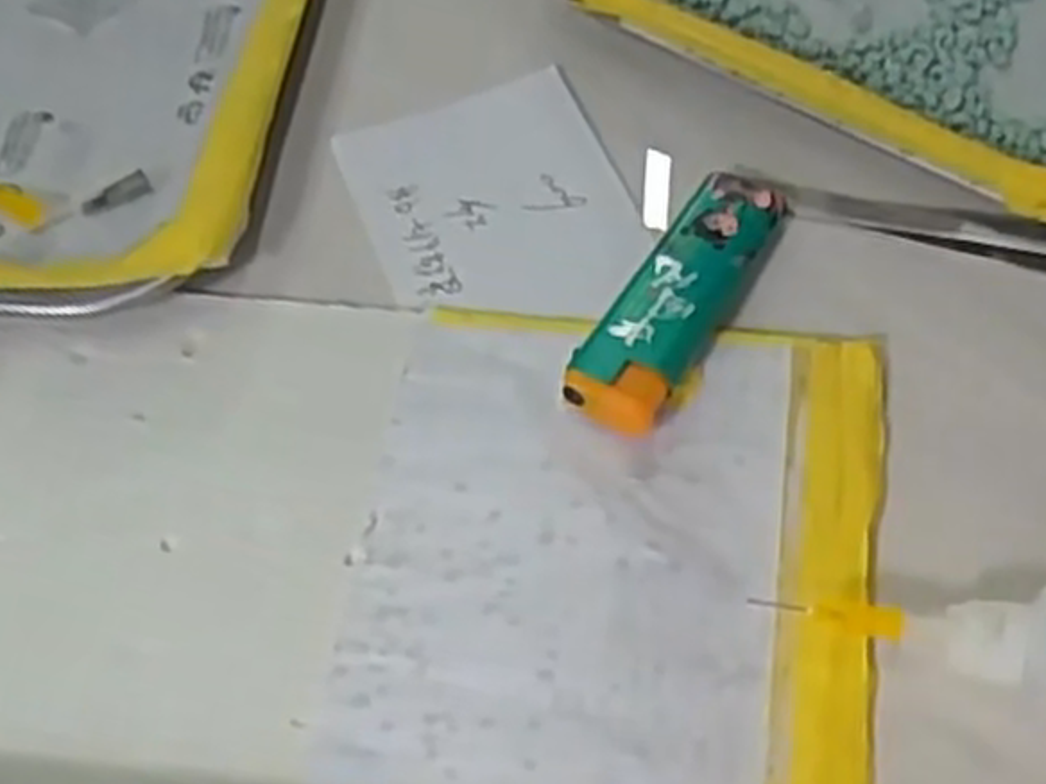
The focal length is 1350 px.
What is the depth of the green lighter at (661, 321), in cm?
31.6
